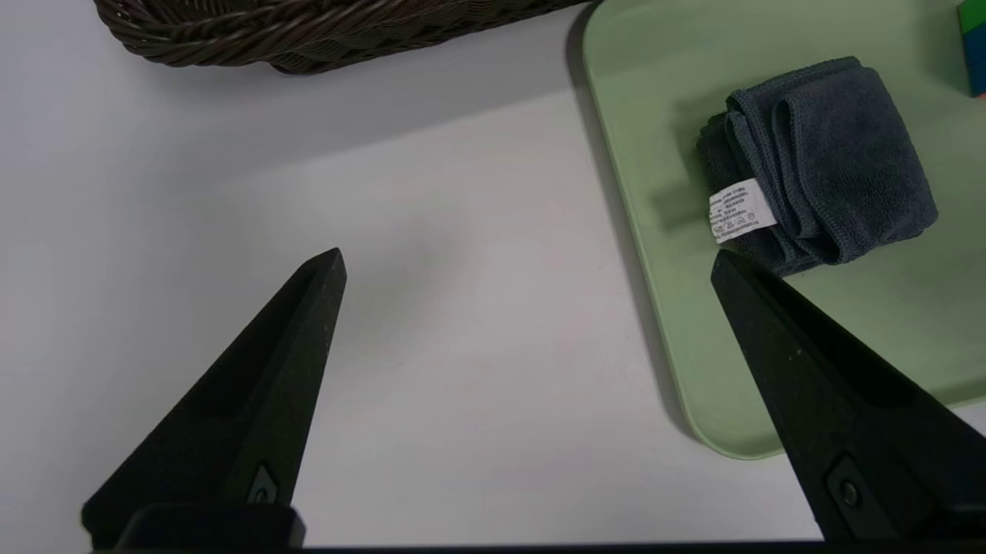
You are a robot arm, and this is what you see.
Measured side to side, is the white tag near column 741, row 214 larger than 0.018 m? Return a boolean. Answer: true
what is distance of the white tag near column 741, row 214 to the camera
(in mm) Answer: 245 mm
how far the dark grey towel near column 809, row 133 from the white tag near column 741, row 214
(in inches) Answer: 1.9 in
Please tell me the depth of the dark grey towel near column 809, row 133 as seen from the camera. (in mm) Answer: 237 mm
